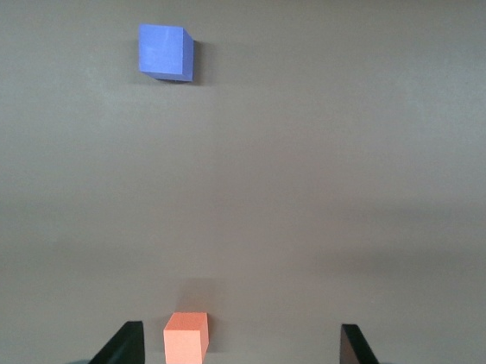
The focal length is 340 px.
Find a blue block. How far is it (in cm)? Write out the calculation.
Location: (166, 47)
Edges: (139, 53), (192, 53)
Span in the image = 192 − 139 = 53 px
Actual span ≈ 7.4 cm
Distance = focal length × actual span / span in the image = 340 × 7.4 / 53 = 47.5 cm
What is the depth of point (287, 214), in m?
0.554
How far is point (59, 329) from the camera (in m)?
0.603
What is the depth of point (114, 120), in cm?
52.3
